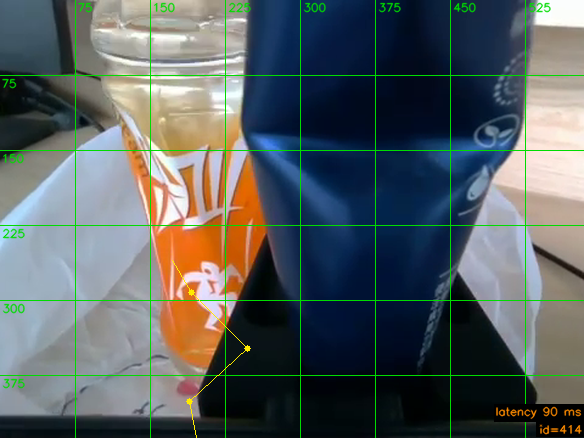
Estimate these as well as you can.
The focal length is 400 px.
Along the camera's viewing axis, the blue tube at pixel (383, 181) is 46 mm out.
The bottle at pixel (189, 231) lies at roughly 164 mm from the camera.
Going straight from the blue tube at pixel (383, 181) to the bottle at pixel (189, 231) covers 129 mm.
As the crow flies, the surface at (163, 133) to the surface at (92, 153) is 92 mm.
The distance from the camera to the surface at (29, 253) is 192 mm.
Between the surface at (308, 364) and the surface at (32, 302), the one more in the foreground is the surface at (308, 364).
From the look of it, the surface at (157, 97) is 135 mm from the camera.
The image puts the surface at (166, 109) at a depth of 136 mm.
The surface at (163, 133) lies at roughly 140 mm from the camera.
